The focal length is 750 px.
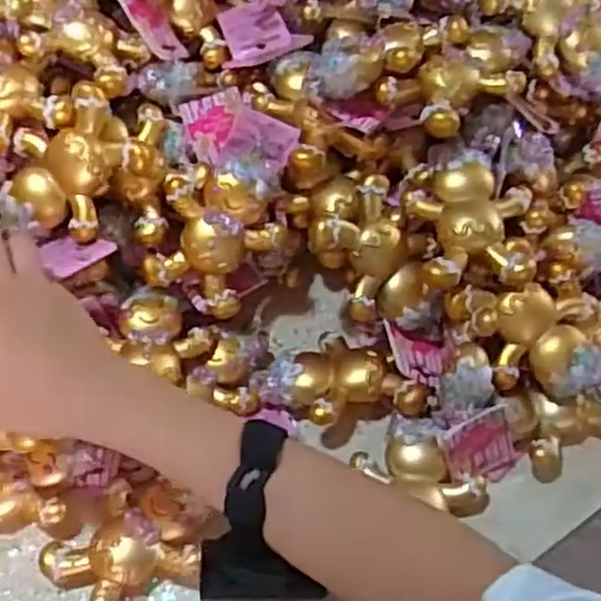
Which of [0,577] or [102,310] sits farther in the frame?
[102,310]

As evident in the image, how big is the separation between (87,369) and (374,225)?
0.213 metres

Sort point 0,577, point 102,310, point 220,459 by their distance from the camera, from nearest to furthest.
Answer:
1. point 220,459
2. point 0,577
3. point 102,310

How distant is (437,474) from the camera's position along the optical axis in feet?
1.603

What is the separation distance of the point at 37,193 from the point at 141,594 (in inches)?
10.60

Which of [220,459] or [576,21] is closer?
[220,459]

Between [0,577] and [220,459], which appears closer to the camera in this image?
[220,459]

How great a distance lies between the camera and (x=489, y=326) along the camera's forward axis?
0.476 m

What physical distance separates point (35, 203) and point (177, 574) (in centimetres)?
25.7

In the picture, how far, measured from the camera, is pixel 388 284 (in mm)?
519

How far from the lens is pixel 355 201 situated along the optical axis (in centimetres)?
51.5

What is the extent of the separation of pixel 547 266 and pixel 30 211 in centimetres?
35.5

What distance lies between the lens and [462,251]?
49.4cm

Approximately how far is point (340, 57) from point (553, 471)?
31.1 cm

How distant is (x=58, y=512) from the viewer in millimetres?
471

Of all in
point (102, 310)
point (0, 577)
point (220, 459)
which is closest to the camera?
point (220, 459)

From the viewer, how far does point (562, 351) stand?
19.27 inches

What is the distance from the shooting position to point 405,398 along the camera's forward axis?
0.497 m

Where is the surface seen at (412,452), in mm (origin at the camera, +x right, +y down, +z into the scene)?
(76, 103, 504)

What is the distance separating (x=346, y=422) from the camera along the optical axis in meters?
0.527

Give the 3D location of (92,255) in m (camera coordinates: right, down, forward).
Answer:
(-0.134, -0.029, 0.482)

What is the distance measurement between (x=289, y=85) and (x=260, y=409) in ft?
0.787

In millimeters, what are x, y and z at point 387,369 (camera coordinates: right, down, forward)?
(60, 48, 515)
